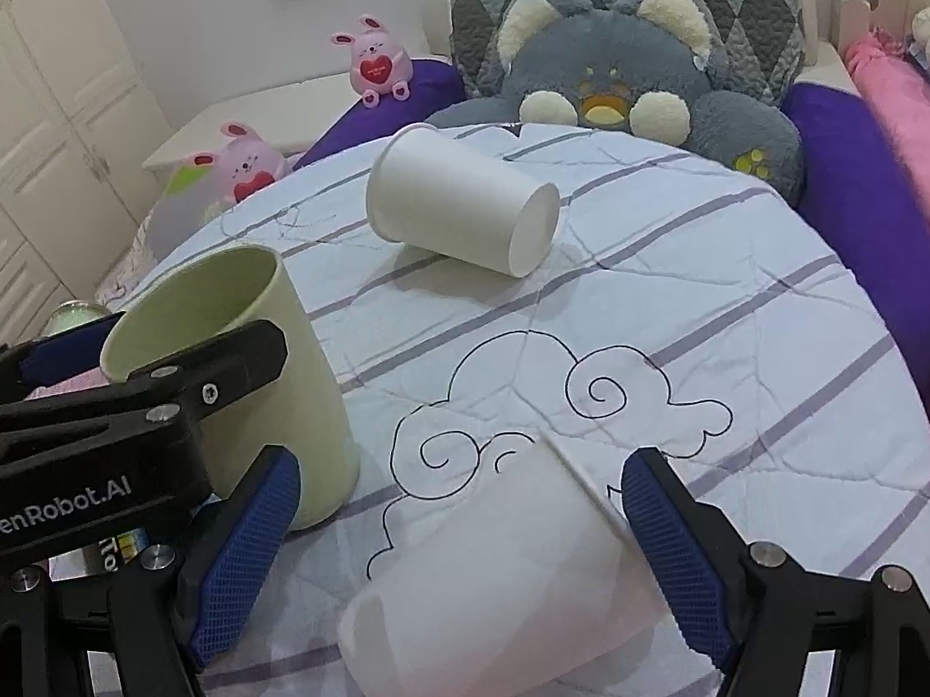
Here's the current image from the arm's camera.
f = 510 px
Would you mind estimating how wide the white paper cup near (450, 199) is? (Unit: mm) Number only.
56
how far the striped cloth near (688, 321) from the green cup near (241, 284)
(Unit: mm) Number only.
195
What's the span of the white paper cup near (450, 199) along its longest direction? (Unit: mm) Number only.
101
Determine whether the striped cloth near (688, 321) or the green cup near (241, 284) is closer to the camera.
green cup
